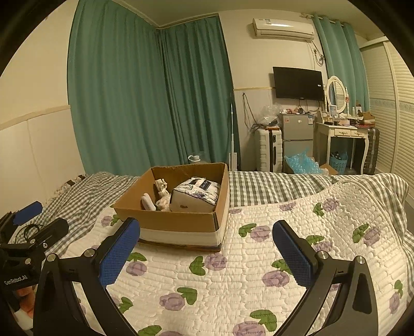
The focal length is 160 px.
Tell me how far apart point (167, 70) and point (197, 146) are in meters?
1.244

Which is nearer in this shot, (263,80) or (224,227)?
(224,227)

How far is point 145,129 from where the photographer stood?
157.6cm

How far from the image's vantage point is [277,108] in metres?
1.752

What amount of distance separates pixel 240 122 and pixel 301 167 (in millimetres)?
1046

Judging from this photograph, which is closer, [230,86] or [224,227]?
[224,227]

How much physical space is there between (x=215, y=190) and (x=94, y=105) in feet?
3.814

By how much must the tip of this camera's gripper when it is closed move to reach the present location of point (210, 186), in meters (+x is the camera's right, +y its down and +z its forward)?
(0.006, -0.010, 0.192)

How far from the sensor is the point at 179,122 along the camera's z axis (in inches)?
85.94

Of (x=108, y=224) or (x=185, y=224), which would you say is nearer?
(x=185, y=224)

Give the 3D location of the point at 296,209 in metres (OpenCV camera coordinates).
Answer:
(0.222, 0.090, 0.343)

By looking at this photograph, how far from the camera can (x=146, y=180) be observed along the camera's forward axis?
1.350 ft

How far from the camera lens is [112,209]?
1.428 feet

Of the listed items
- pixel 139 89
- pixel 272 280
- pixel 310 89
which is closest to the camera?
pixel 272 280

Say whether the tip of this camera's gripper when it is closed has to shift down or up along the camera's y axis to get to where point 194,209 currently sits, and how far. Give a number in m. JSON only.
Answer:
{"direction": "down", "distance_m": 0.028}

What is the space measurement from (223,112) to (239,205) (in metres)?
1.911

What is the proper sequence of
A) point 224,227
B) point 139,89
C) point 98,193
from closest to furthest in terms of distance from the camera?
point 224,227
point 98,193
point 139,89

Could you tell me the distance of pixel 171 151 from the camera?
2.150 m

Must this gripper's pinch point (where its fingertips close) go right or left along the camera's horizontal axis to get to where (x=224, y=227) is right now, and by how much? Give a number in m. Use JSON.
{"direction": "right", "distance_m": 0.035}

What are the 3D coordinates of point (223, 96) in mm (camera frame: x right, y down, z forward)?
(237, -1056, 1995)

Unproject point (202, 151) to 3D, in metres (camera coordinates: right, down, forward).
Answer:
(-0.061, -0.313, 2.333)

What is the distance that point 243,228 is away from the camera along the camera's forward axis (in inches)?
13.27

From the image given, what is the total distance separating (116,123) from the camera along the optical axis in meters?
1.152

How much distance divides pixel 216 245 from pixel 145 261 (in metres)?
0.157

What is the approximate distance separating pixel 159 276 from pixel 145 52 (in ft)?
6.958

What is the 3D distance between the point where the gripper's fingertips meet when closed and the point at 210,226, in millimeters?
133

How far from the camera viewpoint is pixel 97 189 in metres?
0.579
